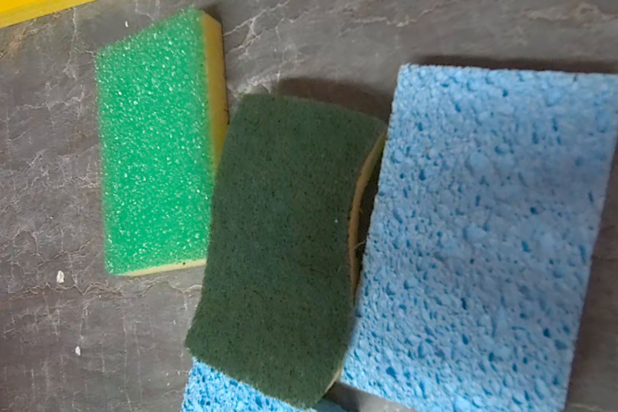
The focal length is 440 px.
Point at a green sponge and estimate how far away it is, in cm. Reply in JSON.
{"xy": [160, 145], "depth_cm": 21.4}
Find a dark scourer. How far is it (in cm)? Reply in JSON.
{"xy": [286, 246], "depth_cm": 17.6}
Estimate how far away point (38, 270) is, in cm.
27.4
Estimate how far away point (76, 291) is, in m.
0.259
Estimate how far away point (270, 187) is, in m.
0.180
